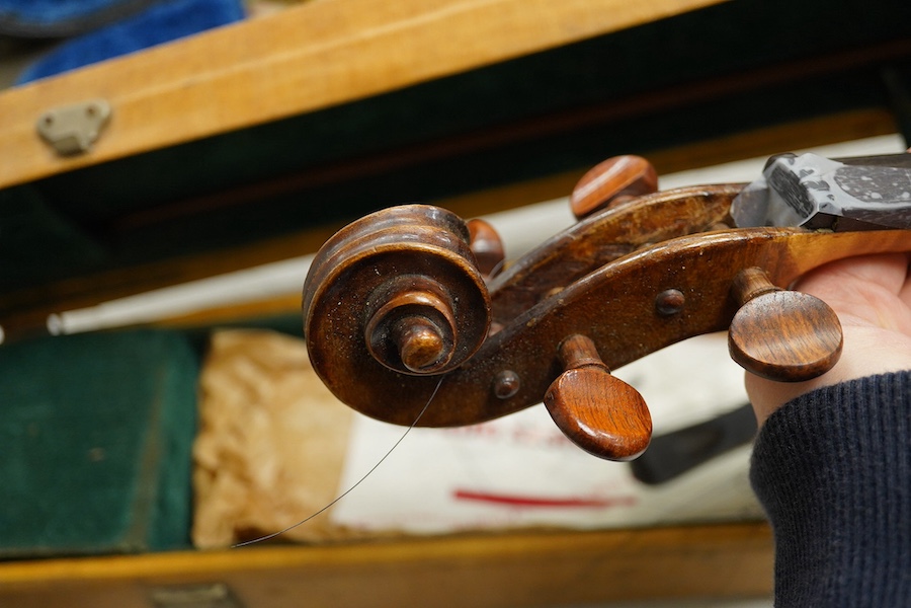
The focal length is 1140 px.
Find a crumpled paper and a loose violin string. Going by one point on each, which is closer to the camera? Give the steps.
Crumpled paper: at (265, 442), depth ≈ 48.5 cm
Loose violin string: at (356, 483), depth ≈ 29.1 cm
Compare the depths: 29.1 < 48.5
Closer to the camera: loose violin string
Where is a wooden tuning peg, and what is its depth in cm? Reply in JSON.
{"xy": [597, 404], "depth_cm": 25.9}
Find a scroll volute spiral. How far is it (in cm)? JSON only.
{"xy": [395, 298], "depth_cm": 25.3}
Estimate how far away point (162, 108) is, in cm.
40.0
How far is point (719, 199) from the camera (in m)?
0.30
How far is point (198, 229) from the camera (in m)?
0.48
